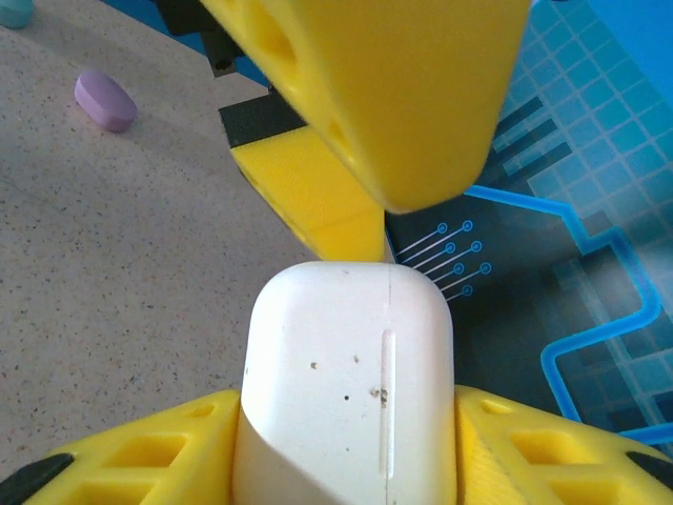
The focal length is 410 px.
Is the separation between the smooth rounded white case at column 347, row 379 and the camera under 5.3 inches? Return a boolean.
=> true
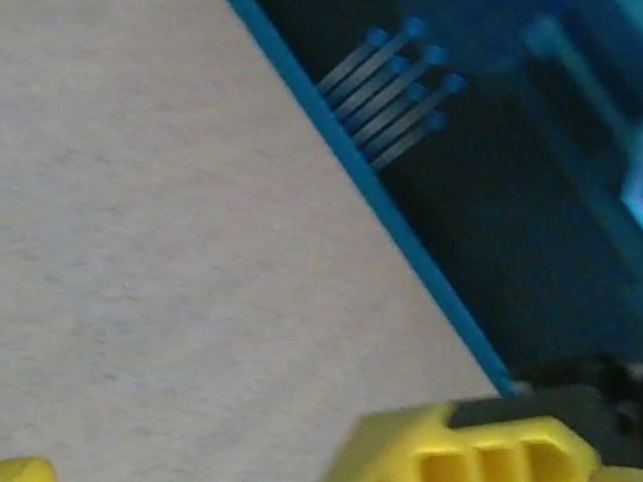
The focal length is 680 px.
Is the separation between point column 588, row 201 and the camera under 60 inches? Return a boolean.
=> true
